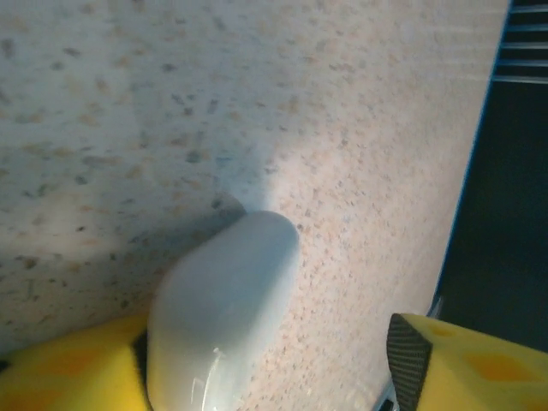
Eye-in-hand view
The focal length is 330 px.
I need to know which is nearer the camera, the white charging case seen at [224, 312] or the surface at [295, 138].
the white charging case seen at [224, 312]
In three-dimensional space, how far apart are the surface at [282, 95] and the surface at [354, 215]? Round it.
4 in
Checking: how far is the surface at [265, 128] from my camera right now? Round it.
4 in
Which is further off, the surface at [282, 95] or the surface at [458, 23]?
the surface at [458, 23]
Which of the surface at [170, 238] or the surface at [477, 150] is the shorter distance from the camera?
the surface at [170, 238]
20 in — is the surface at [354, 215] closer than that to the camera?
yes
